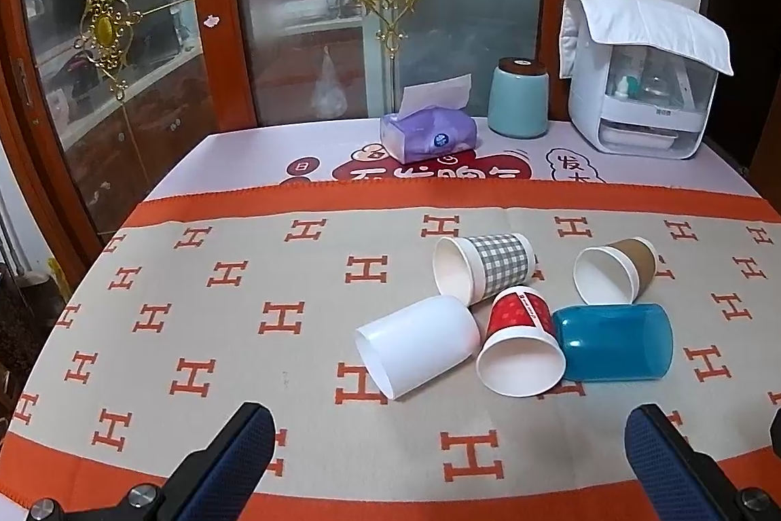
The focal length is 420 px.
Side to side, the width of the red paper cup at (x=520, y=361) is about 2.4 inches.
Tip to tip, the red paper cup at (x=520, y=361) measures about 3.5 inches.
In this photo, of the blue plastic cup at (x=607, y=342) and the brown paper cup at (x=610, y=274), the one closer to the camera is the blue plastic cup.
